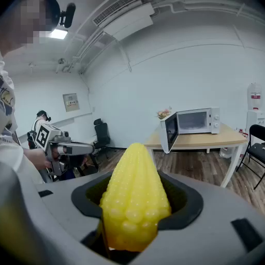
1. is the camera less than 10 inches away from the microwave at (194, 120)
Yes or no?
No.
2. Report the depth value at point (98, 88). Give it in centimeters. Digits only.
224.1
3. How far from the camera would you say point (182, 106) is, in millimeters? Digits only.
1243
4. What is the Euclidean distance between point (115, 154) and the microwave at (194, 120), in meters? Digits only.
2.221
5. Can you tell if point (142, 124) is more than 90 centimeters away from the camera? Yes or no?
Yes.
